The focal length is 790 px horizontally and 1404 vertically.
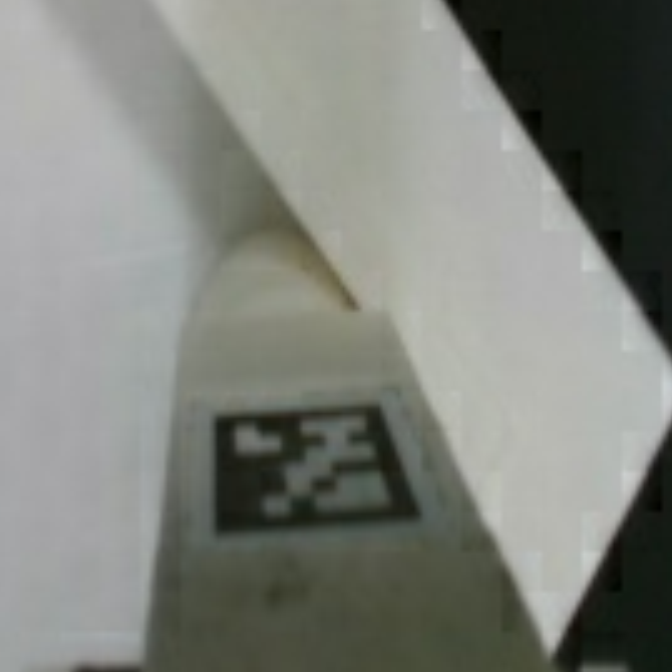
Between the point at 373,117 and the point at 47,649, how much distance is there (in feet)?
0.291

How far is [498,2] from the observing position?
14.4 centimetres

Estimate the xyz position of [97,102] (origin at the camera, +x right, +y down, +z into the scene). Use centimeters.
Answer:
(-4.2, -2.3, 13.6)

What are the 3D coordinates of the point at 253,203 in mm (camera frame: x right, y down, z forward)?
(-15, -14, 143)

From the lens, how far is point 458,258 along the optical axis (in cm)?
12.1

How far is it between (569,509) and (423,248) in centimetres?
3.4

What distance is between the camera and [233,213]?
0.142 meters

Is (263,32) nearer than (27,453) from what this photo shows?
Yes

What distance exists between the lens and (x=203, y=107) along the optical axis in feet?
0.455

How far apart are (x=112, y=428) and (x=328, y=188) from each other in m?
0.055

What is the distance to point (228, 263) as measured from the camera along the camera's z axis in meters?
0.139

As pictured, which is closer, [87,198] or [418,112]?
[418,112]

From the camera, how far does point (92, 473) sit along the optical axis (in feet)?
0.483

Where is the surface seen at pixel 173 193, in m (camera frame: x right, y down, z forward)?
(-0.029, -0.015, 0.140)

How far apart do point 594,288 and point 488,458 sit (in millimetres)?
22

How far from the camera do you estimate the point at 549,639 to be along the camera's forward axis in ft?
0.435

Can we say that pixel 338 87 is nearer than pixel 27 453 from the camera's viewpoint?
Yes

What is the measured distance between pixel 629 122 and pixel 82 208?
0.100m

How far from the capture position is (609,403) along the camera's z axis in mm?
128

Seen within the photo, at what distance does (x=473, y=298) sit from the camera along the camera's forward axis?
0.123 m

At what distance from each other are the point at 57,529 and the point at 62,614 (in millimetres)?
10
